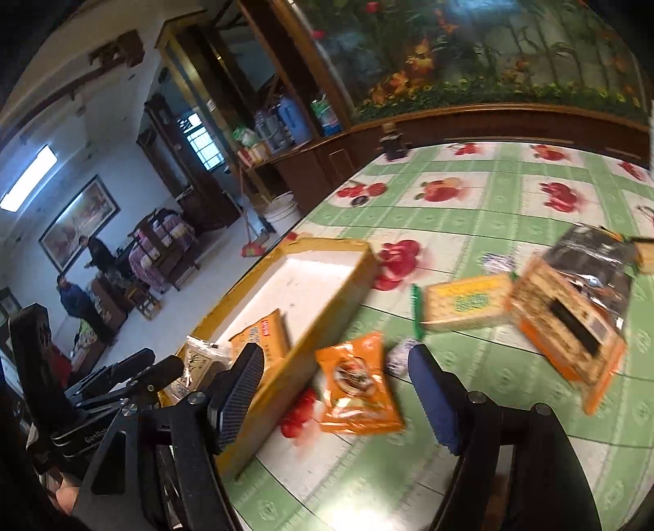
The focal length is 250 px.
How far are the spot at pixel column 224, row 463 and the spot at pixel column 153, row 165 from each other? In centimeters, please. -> It's about 532.7 cm.
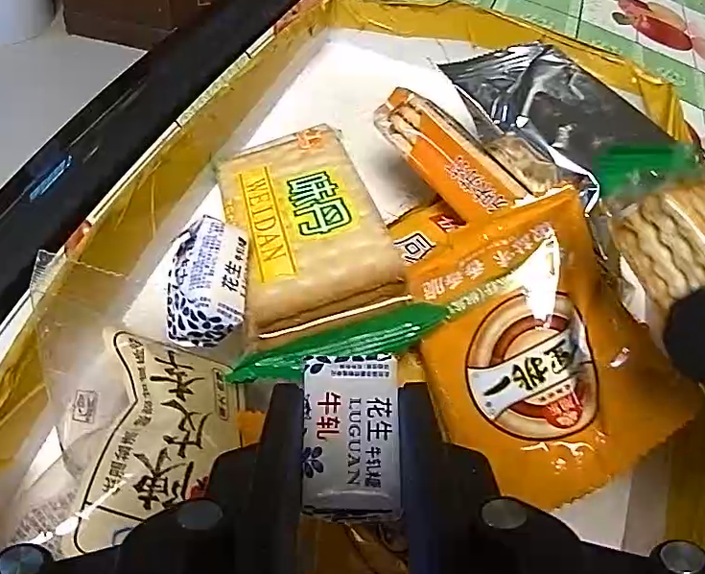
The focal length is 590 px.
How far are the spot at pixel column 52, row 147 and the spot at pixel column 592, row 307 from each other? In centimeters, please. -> It's about 23.5 cm.
